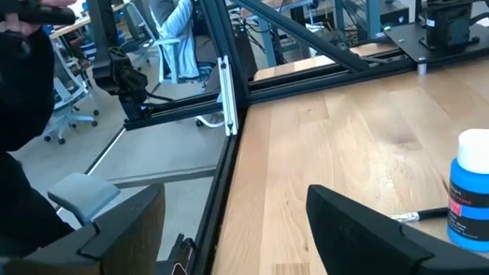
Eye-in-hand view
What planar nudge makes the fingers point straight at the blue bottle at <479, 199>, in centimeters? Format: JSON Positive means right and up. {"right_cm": 18.1, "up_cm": -5.6}
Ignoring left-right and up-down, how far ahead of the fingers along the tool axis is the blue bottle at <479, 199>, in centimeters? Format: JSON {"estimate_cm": 9.3}
